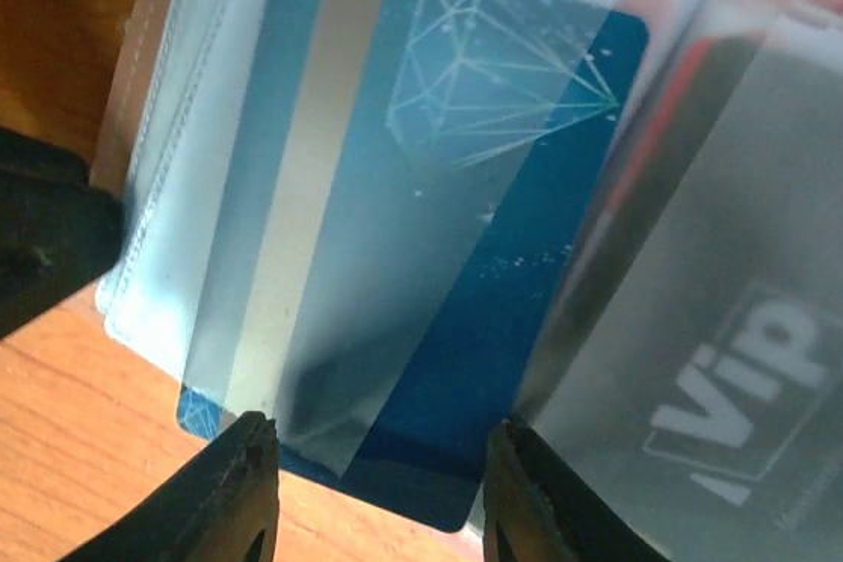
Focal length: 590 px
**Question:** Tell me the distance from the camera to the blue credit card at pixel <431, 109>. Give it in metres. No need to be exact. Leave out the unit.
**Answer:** 0.09

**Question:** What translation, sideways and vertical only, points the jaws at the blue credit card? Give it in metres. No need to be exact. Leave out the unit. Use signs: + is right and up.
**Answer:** (0.01, 0.05)

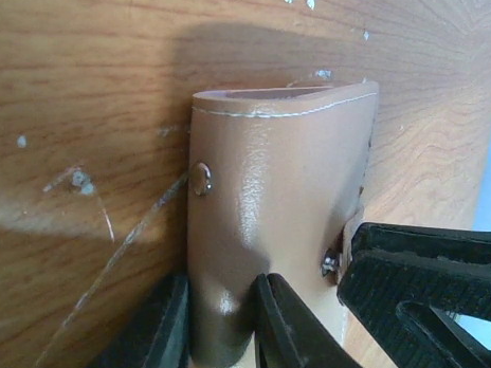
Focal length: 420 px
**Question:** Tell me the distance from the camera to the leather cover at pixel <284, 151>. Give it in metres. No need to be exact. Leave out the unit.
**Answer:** 0.09

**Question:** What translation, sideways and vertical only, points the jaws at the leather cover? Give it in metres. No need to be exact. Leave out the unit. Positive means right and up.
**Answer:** (0.01, 0.03)

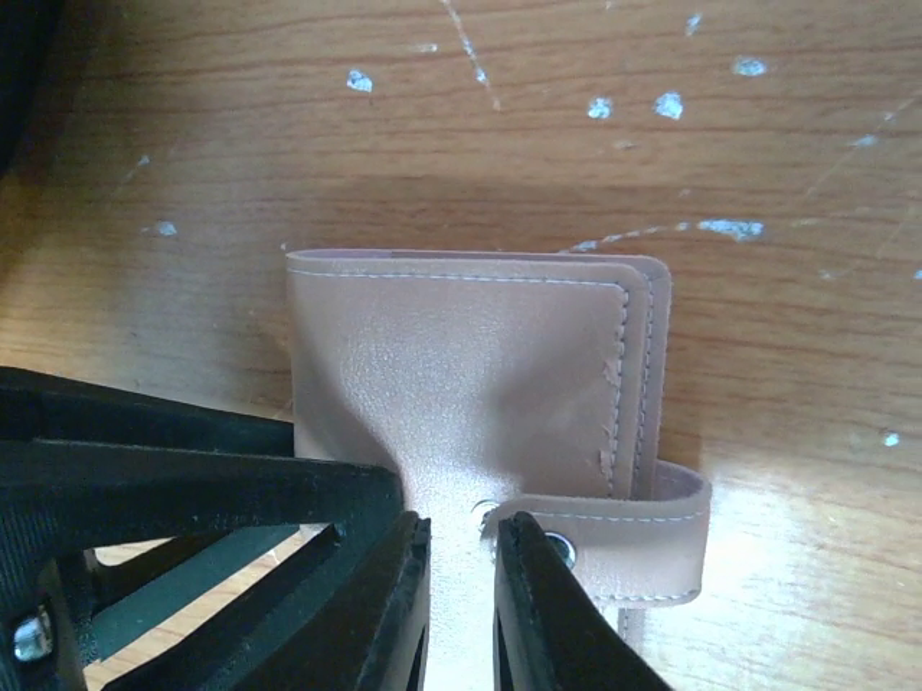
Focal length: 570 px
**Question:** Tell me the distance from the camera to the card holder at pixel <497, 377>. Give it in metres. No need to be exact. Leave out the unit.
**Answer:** 0.11

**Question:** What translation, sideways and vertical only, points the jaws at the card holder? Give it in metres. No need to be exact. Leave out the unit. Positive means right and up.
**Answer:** (0.01, 0.02)

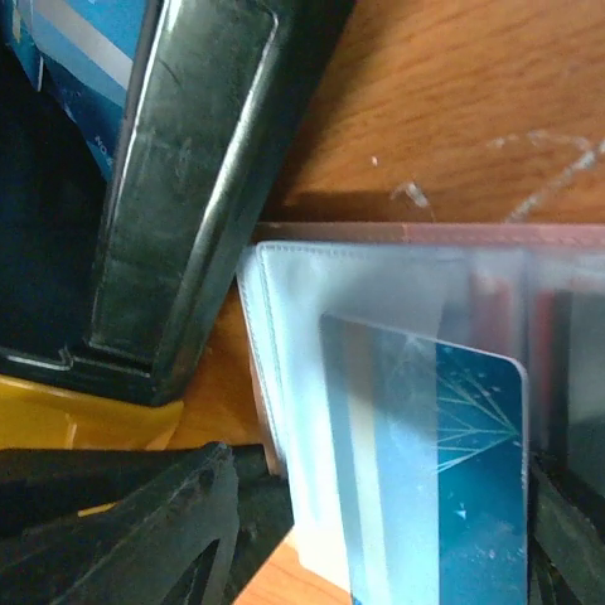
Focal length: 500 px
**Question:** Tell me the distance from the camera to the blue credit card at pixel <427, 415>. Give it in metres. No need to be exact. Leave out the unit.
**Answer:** 0.09

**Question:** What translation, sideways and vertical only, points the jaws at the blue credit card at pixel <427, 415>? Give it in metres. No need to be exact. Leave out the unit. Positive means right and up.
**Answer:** (0.01, 0.01)

